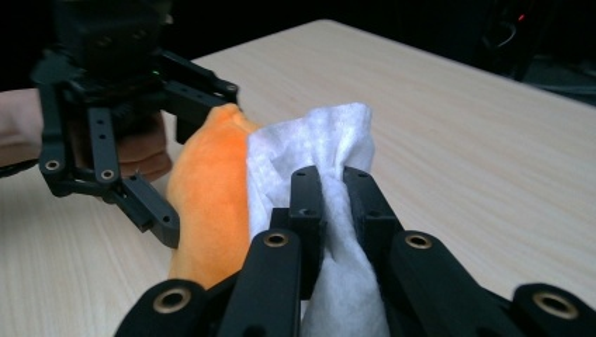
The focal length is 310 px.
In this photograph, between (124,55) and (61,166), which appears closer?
(61,166)

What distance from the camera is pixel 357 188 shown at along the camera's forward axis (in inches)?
3.49

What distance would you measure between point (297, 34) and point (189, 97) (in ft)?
1.551

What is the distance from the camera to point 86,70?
158 mm

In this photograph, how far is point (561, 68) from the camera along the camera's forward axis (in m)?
1.734

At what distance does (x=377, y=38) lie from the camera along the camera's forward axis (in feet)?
1.847

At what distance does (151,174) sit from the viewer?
0.227 meters

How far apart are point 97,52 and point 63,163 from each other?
0.056m

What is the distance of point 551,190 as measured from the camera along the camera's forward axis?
0.277m

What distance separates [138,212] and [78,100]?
75 mm

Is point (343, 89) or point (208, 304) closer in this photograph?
point (208, 304)

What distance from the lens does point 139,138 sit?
7.98 inches

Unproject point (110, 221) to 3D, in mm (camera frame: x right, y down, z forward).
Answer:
(-171, 48, 277)

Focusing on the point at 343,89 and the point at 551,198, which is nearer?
the point at 551,198

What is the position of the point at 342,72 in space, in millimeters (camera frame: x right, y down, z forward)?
(68, -148, 469)

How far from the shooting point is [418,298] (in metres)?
0.053

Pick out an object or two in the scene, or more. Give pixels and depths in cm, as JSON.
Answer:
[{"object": "white wipe", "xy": [309, 157], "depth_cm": 12.0}]
